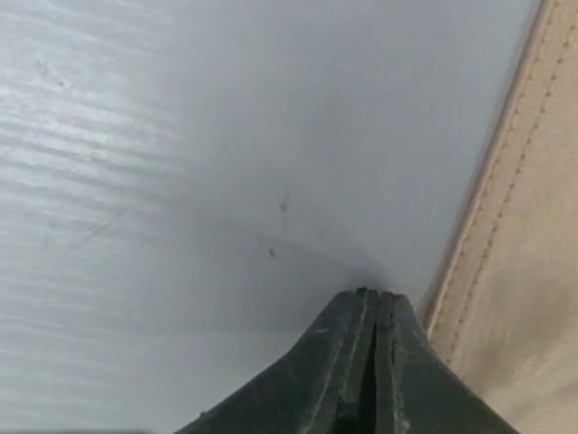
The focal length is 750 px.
Q: Check which of the spot at (461, 400) and the spot at (440, 252) is farther from the camera. Answer in a sentence.
A: The spot at (440, 252) sits farther back.
Q: Guess how far the spot at (25, 290) is from the lens. Tell me briefly.
A: 14.6 cm from the camera.
Q: So is the spot at (265, 302) further from the camera than 7 cm, would you say? Return a boolean.
A: true
Q: For the log: distance between the spot at (440, 252) and the spot at (25, 290)? Tell me briefly.
A: Approximately 7.8 cm.
Q: Are the camera and the spot at (129, 208) more than 9 cm apart? Return a boolean.
A: true
Q: How far is the spot at (525, 319) from where the picture was taken? Answer in a sentence.
A: That's 15.2 cm.
Q: How far is the spot at (212, 81) from where the picture was taken? Tell me briefly.
A: Around 13.0 cm.
Q: Can you measure the spot at (461, 400) to the spot at (212, 81)? Answer in a sentence.
A: I'd say 7.0 cm.
